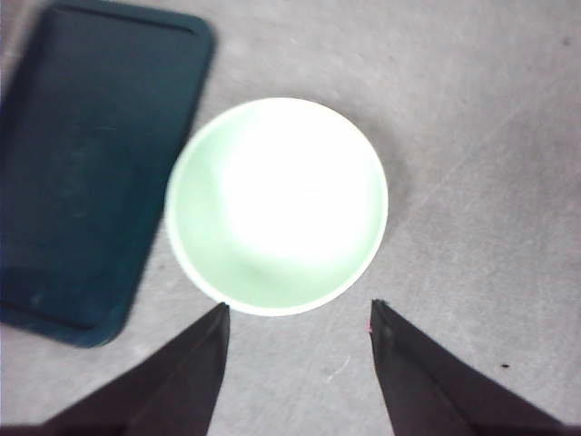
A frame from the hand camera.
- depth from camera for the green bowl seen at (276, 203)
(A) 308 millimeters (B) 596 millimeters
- A
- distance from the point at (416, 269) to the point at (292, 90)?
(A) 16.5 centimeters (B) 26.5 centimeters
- A
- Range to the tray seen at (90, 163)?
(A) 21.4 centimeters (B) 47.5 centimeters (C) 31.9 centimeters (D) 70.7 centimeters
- C
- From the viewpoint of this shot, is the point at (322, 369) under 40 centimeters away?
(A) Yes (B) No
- A
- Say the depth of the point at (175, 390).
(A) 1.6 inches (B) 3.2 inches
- B
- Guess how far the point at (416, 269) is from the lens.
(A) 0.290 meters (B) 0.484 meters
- A
